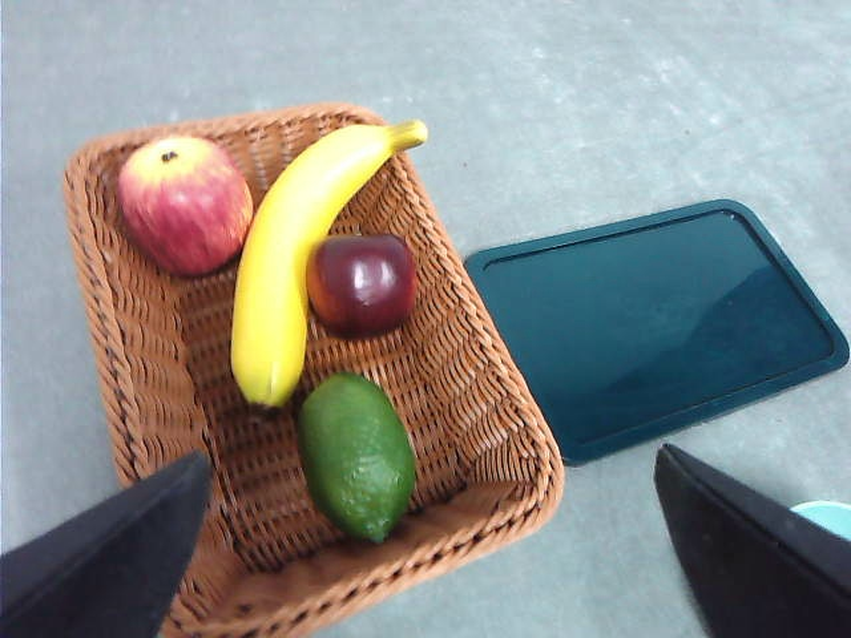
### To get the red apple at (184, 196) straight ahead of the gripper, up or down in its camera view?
Up

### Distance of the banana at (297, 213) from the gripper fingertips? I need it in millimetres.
257mm

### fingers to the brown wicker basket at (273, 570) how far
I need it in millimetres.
212mm

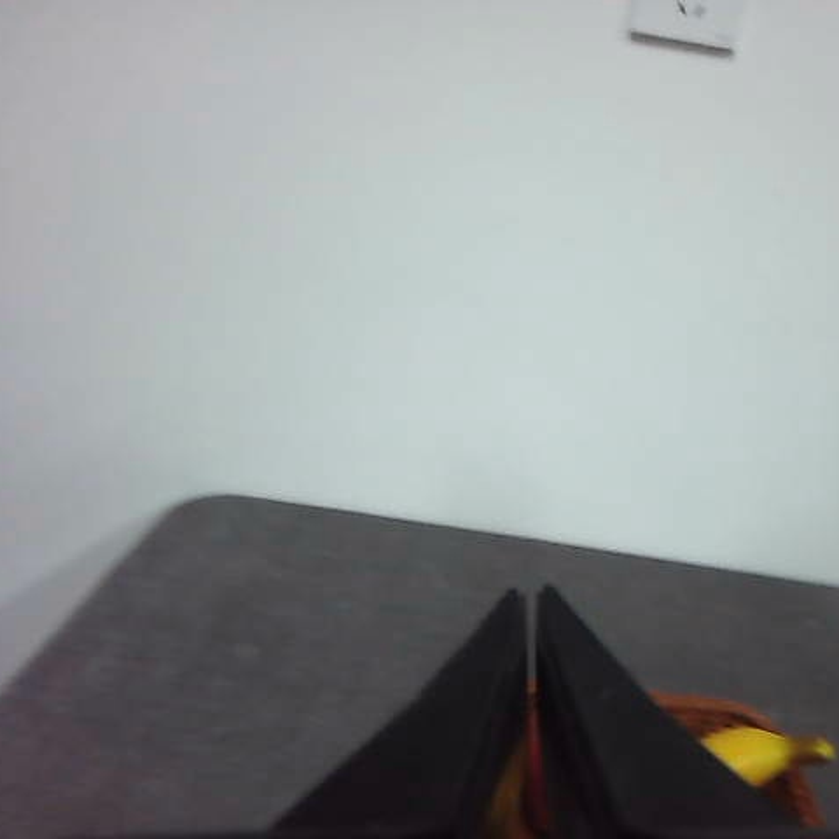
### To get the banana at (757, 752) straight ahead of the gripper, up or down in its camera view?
Down

